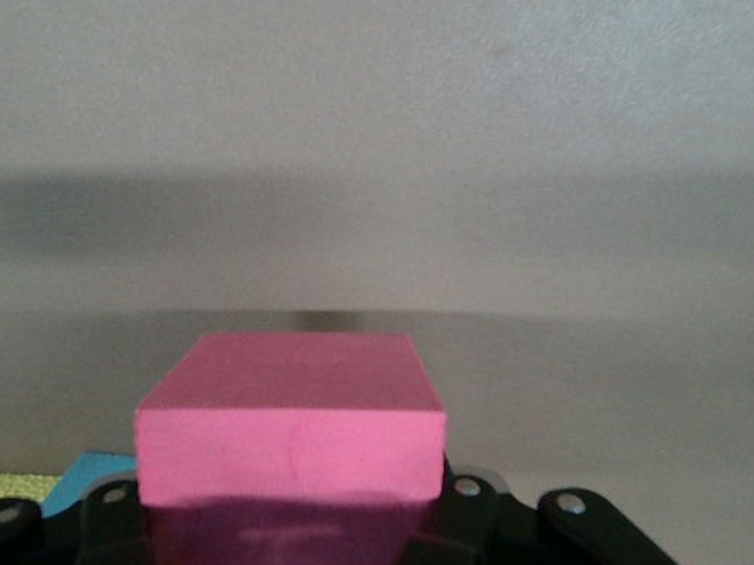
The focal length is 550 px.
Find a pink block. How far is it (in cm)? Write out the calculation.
Position in the image: (266, 417)
Edges: (135, 422), (444, 417)
Size in the image = sqrt((444 - 135)^2 + (422 - 417)^2) = 309 px
Actual size: about 6.0 cm
Distance from the camera = focal length * actual size / size in the image = 550 * 6.0 / 309 = 10.7 cm
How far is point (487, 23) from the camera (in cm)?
18.3
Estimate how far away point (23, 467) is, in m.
0.225
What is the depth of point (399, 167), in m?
0.194
